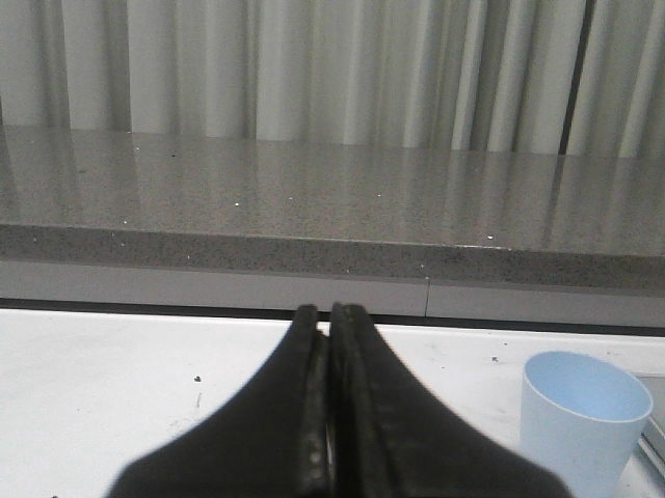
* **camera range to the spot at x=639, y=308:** 21.9 inches.
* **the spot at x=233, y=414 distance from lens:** 2.9 inches.
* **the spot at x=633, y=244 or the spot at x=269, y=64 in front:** The spot at x=633, y=244.
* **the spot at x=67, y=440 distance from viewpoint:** 14.6 inches.
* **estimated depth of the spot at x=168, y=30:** 38.1 inches.
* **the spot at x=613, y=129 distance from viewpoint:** 39.0 inches.
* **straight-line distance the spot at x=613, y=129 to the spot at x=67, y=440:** 40.1 inches.
